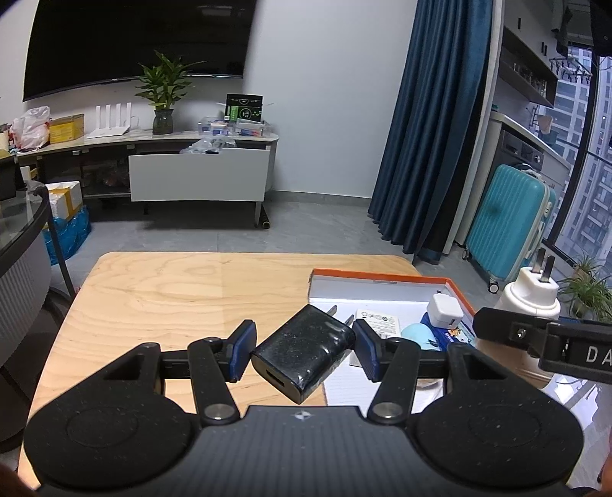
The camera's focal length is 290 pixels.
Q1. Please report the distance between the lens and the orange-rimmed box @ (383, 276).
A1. 40.1cm

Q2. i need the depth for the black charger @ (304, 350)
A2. 12.6cm

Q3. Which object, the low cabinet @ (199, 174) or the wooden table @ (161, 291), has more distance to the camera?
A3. The low cabinet

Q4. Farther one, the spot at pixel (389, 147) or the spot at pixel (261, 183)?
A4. The spot at pixel (389, 147)

